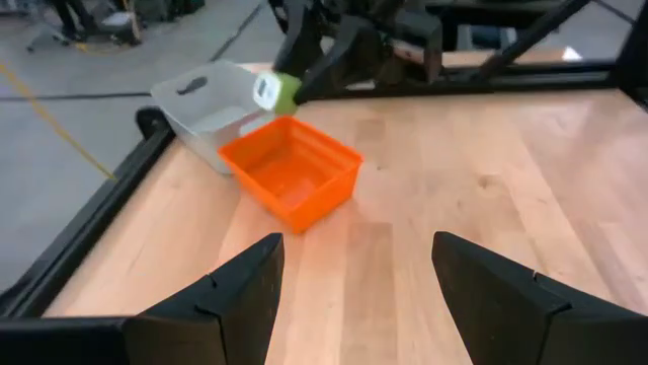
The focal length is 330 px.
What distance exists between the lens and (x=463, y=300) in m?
0.087

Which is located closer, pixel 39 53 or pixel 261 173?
pixel 261 173

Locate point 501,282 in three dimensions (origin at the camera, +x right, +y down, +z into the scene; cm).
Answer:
(3.8, 2.1, 7.0)

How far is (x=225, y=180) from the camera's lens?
1.471 feet

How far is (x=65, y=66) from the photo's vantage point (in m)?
3.237

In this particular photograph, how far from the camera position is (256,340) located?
0.079 m

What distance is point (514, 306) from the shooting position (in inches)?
2.62

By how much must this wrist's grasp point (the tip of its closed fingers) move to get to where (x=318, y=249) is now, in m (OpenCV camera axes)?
(-0.019, 0.049, 0.240)

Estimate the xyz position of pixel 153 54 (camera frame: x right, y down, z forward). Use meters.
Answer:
(-1.723, -1.308, 3.233)

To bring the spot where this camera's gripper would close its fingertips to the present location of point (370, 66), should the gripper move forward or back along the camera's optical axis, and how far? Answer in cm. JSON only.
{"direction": "forward", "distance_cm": 16.7}

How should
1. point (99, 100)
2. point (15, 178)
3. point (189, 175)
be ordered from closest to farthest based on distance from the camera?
point (189, 175)
point (15, 178)
point (99, 100)

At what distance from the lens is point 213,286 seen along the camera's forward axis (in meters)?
0.069

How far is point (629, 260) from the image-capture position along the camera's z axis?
304 millimetres

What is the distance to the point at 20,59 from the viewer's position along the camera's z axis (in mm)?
3511

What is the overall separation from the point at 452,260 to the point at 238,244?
0.307 meters

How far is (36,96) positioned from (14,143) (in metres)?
0.790

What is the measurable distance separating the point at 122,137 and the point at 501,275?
2510 mm

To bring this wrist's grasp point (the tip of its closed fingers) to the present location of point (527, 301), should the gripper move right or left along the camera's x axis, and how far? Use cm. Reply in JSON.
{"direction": "right", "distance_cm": 2.9}

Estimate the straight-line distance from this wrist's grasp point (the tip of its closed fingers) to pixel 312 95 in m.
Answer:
0.185

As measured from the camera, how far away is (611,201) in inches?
13.96

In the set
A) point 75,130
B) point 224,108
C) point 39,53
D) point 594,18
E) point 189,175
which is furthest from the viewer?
point 39,53

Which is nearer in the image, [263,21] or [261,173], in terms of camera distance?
[261,173]

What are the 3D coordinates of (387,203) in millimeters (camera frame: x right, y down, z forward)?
(72, 20, 388)

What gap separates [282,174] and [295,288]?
16.9 centimetres

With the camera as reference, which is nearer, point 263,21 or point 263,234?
point 263,234

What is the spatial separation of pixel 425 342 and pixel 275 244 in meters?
0.230

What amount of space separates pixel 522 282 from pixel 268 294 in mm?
60
